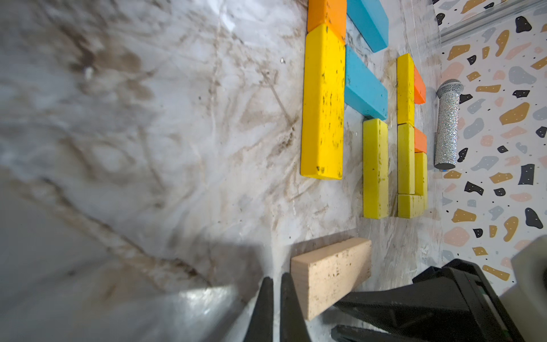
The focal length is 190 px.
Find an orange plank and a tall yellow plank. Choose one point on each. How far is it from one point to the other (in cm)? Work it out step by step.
Orange plank: pixel (420, 138), depth ≈ 30.6 cm
Tall yellow plank: pixel (325, 48), depth ≈ 12.0 cm
Gap in the image plane ≈ 20.6 cm
Depth gap = 30.6 − 12.0 = 18.6 cm
Distance = √(gap in the image plane² + depth gap²) = √(20.6² + 18.6²) = 27.8 cm
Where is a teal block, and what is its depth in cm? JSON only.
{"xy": [365, 91], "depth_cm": 16.1}
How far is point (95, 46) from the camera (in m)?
0.06
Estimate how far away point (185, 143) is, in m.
0.08
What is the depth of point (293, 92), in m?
0.12
